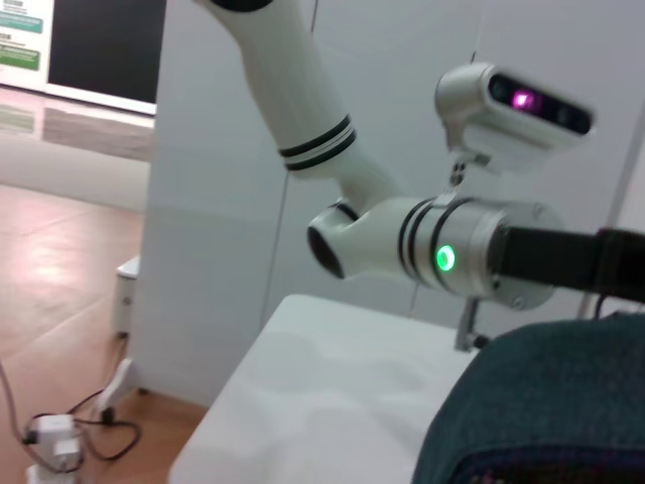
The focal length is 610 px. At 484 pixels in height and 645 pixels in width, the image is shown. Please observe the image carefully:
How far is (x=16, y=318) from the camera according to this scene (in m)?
2.185

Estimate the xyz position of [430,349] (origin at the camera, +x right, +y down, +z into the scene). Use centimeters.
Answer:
(11.0, 11.4, 66.5)

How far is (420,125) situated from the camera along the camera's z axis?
4.699 ft

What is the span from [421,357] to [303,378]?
0.514 ft

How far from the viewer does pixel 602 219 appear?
139.2cm

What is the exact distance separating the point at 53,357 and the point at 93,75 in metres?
3.738

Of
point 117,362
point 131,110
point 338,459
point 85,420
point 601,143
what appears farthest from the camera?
point 131,110

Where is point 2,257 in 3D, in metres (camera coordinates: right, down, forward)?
(-1.424, 0.055, 2.683)

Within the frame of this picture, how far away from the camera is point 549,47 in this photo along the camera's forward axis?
1.328 m

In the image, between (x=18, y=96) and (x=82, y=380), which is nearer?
(x=82, y=380)

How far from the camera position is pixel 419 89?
1.413 metres

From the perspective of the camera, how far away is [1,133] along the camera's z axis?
4390 mm

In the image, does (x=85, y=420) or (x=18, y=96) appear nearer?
(x=85, y=420)

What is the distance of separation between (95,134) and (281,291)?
150.71 inches

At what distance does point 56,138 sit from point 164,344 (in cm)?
344.6

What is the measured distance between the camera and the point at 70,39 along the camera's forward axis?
16.612 feet

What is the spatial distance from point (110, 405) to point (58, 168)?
2864mm

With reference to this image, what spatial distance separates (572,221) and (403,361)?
0.939m

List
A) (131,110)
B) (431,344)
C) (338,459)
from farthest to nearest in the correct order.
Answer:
(131,110) > (431,344) > (338,459)

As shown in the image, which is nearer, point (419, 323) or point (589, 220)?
point (419, 323)

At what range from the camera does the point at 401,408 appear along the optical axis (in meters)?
0.527

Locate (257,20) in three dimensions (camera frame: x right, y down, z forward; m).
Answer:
(-0.043, -0.133, 0.364)

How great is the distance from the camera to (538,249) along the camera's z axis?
35.6 cm
